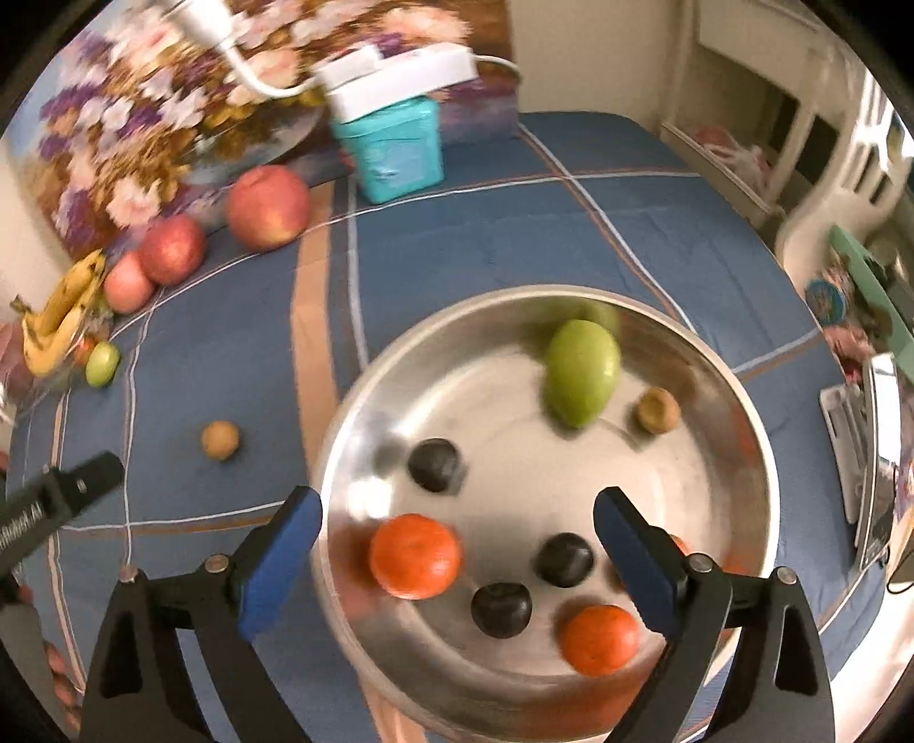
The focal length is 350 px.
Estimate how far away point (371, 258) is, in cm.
23.1
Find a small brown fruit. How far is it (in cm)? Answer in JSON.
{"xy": [657, 409], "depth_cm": 15.6}
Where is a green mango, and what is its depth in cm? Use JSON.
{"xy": [582, 372], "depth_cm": 15.8}
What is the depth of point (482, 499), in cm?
16.8
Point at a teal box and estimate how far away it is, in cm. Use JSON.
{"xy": [395, 146], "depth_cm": 22.2}
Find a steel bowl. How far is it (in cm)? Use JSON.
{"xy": [355, 412], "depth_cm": 15.9}
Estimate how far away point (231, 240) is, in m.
0.28
